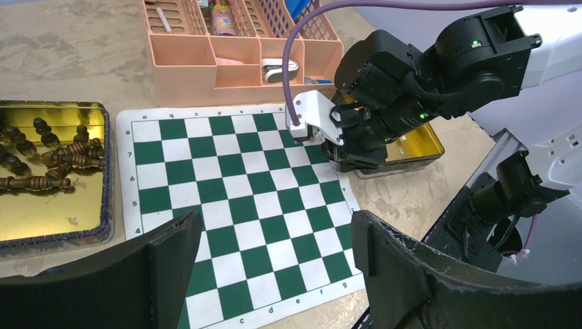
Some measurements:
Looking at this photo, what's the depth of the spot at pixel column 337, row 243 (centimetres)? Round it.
Close to 44 cm.
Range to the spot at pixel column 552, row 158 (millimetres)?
About 408 mm.
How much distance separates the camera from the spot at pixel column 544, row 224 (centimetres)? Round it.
About 60 cm from the camera.
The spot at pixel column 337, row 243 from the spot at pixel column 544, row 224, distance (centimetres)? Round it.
Roughly 48 cm in a straight line.
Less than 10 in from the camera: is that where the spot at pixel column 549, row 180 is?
No.
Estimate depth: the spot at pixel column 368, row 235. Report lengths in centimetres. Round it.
It's about 12 cm away.
